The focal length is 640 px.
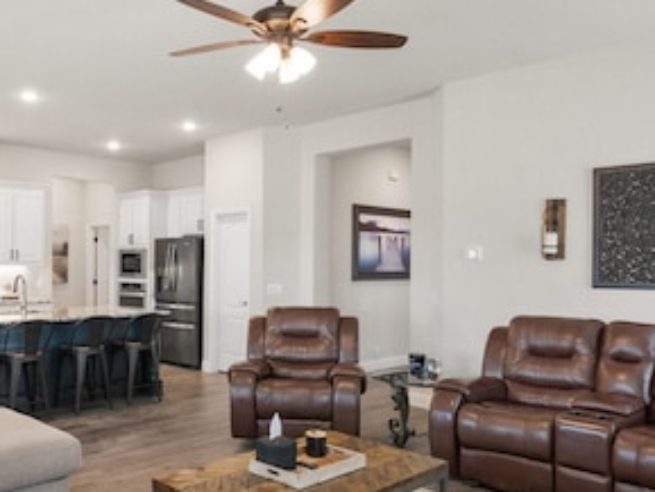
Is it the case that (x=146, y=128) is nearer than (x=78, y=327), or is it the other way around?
(x=78, y=327)

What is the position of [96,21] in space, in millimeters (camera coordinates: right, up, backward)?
(-1528, 1473, -4013)

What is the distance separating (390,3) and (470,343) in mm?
2988

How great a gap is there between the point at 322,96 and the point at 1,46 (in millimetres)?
2953

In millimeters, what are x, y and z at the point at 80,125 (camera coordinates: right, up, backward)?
(-2850, 1380, -6955)

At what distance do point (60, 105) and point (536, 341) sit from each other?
15.6 feet

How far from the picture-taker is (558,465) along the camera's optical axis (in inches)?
148

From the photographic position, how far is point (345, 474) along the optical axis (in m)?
2.82

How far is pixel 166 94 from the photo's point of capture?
580 cm

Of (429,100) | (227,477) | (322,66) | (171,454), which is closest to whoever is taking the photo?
(227,477)

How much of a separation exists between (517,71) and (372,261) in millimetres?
3297

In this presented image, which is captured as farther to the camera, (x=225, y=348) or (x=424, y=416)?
(x=225, y=348)

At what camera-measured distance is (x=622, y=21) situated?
460 cm

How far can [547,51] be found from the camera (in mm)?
5127

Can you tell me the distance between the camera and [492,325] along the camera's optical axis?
5640mm

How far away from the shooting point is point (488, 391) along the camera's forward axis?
4.27 meters

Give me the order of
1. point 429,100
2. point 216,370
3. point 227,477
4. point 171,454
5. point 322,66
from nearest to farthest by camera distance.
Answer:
point 227,477 → point 171,454 → point 322,66 → point 429,100 → point 216,370

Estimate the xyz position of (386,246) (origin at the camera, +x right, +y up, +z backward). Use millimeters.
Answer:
(681, -8, -8492)

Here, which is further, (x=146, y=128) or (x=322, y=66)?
(x=146, y=128)

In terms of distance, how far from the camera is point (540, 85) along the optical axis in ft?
17.9

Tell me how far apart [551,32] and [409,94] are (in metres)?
1.72

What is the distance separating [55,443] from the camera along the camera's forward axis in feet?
9.50

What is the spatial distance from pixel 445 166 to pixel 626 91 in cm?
144
